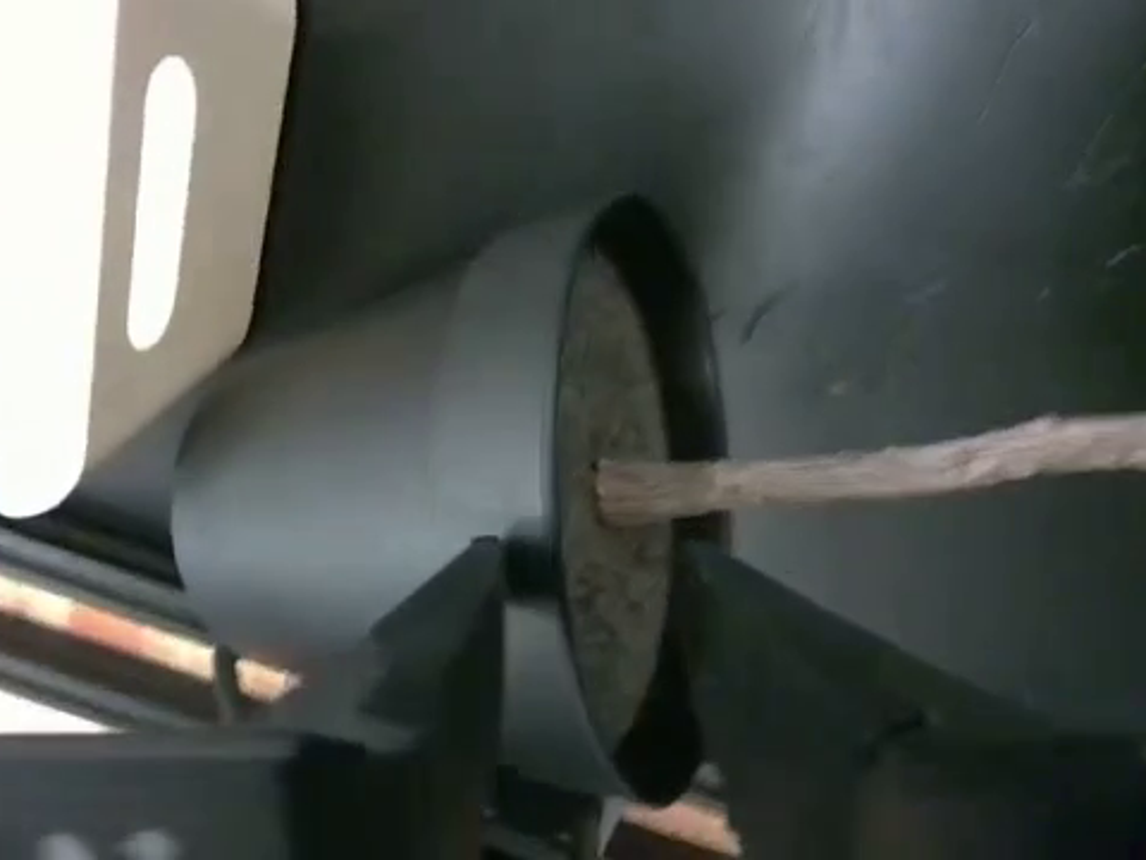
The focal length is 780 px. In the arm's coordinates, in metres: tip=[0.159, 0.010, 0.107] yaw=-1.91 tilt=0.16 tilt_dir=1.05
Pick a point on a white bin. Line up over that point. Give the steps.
White bin: pixel (5, 287)
Spot straight below the gripper: (621, 410)
Error right in the picture ≈ -0.185 m
Error up in the picture ≈ 0.024 m
Picture right, in the arm's axes = (cos(yaw), sin(yaw)) = (cos(-1.91), sin(-1.91)) = (-0.333, -0.943)
Picture up, in the arm's axes = (-sin(yaw), cos(yaw)) = (0.943, -0.333)
Move = error right × picture right + error up × picture up = -0.185 × (-0.333, -0.943) + 0.024 × (0.943, -0.333) = (0.084, 0.166) m
Goal = tip + move = (0.159, 0.010) + (0.084, 0.166) = (0.243, 0.176) m
Distance to move = √(0.084² + 0.166²) = 0.186 m
Lined up before the move (within 0.02 m)? 0.186 ≥ 0.02, so no
